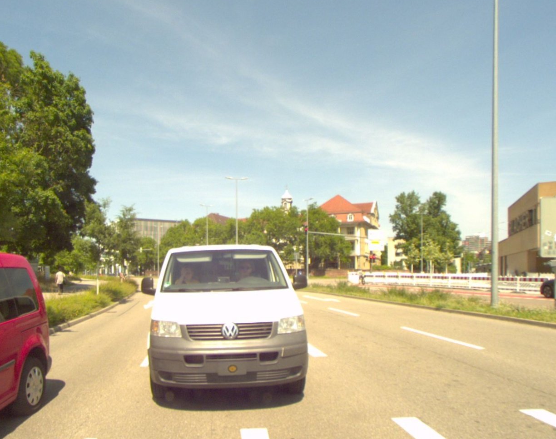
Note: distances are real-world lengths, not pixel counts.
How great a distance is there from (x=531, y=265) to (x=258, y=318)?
37040 mm

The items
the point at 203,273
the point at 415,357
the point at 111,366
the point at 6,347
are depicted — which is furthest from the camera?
the point at 415,357

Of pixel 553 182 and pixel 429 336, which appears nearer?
pixel 429 336

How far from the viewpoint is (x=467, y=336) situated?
10.2 meters

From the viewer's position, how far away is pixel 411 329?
11.3 metres

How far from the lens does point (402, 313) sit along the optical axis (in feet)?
50.2

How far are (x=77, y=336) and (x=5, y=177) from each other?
4.53 metres

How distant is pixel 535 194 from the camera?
34.8 metres

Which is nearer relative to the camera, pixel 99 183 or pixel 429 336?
pixel 429 336

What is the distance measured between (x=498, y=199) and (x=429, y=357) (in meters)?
8.65

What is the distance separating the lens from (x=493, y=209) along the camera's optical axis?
14.7 meters

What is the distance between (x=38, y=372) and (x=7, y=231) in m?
5.69

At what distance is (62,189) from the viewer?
2677 centimetres

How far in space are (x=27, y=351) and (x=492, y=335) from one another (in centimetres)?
992

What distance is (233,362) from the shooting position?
4.08m

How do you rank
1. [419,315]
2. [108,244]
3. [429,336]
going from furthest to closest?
1. [108,244]
2. [419,315]
3. [429,336]

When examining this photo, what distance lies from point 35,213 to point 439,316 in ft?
76.8

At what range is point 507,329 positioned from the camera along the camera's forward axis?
36.6 ft

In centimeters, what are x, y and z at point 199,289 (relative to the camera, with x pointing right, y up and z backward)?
(-126, -109, -618)

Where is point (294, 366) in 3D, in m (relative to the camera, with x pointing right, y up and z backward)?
(0.14, -1.58, -4.34)

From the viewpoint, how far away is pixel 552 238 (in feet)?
40.3

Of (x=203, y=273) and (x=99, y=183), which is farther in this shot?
(x=99, y=183)

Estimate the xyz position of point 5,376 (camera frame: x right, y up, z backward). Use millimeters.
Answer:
(-2644, -1496, -3485)
